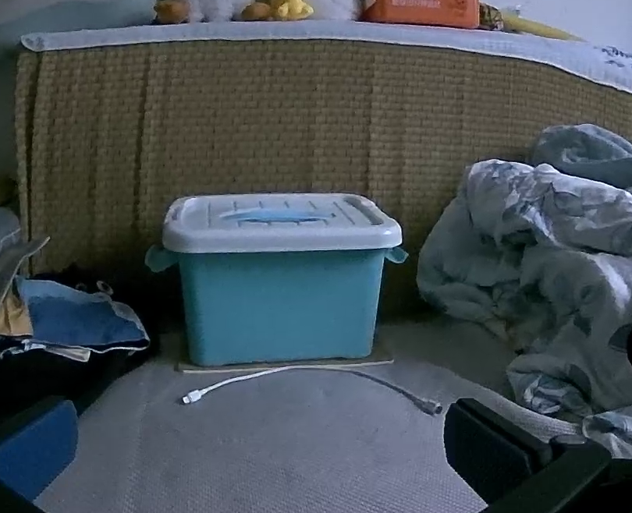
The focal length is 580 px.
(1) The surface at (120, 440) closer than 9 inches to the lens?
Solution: No
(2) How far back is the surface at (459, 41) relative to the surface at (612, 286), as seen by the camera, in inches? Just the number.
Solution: 13.2
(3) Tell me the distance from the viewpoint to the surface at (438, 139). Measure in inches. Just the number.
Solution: 34.6
